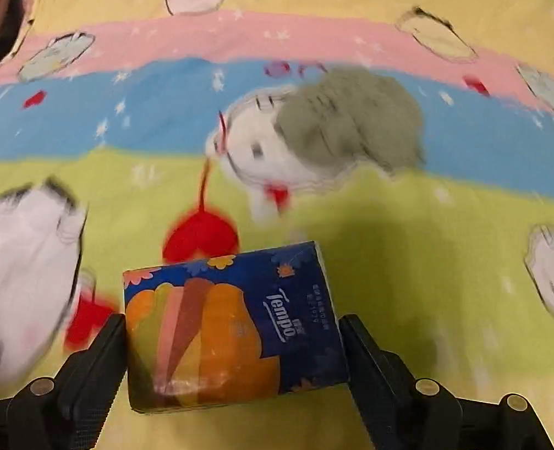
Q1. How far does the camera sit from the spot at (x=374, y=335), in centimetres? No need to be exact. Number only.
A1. 15

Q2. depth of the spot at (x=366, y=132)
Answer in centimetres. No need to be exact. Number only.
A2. 18

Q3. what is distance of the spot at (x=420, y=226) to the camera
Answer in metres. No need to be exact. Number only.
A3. 0.18

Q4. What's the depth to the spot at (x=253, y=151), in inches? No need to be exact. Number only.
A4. 8

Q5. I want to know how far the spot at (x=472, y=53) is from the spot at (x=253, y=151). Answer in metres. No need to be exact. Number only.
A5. 0.29

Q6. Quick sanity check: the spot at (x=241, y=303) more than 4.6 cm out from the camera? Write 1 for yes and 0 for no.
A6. 1

